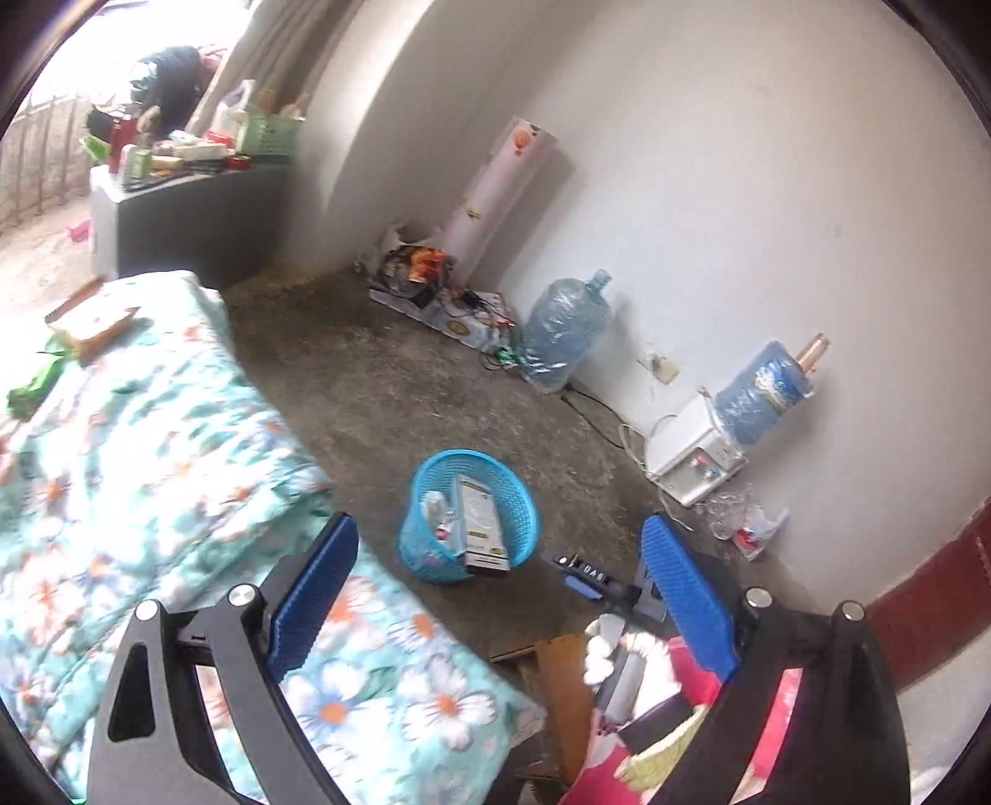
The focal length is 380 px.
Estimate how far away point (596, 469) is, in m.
1.314
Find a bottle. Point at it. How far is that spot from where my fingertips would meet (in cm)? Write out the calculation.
Where the fingertips would meet: at (495, 516), depth ≈ 13.1 cm
Bottle: at (569, 314), depth ≈ 126.3 cm
Forward = object depth - fingertip depth = 126.3 - 13.1 = 113.2 cm
Right of the fingertips ≈ 25.3 cm
Down from the fingertips ≈ -38.8 cm
Distance = √(forward² + right² + down²) = √(113.2² + 25.3² + (-38.8)²) = 122.3 cm
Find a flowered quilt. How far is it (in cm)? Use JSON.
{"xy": [208, 476], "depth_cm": 21.8}
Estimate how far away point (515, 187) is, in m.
1.157
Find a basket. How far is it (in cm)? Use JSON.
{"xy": [428, 557], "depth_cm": 65.3}
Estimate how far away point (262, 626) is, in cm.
6.2
